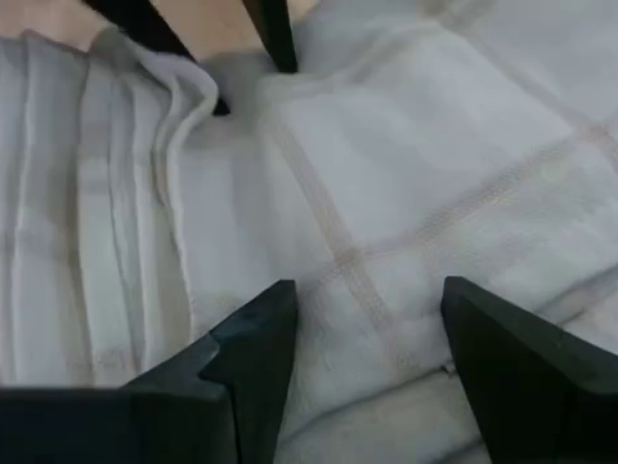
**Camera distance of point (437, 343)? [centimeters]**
10.7cm

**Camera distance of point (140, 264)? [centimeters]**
13.5cm

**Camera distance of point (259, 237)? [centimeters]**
13.2cm

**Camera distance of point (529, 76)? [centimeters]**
13.3cm

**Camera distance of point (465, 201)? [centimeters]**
11.9cm

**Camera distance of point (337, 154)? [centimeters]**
13.6cm

